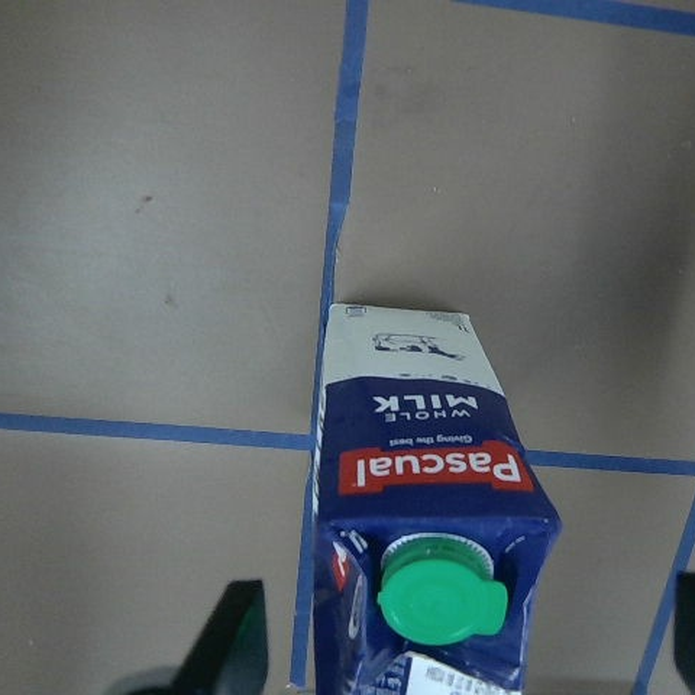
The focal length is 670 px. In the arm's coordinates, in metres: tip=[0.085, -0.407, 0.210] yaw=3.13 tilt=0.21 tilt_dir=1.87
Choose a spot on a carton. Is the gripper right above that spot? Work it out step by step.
Carton: at (429, 479)
Going straight down, the gripper lands at: (449, 517)
Gap right in the picture ≈ -0.005 m
Gap up in the picture ≈ 0.005 m
Picture right, in the arm's axes = (cos(yaw), sin(yaw)) = (cos(3.13), sin(3.13)) = (-1.000, 0.012)
Picture up, in the arm's axes = (-sin(yaw), cos(yaw)) = (-0.012, -1.000)
Move = gap right × picture right + gap up × picture up = -0.005 × (-1.000, 0.012) + 0.005 × (-0.012, -1.000) = (0.005, -0.005) m
Goal = tip + move = (0.085, -0.407) + (0.005, -0.005) = (0.090, -0.412) m
Length of the move = √(0.005² + (-0.005)²) = 0.007 m
Lined up (within 0.02 m)? 0.007 < 0.02, so yes
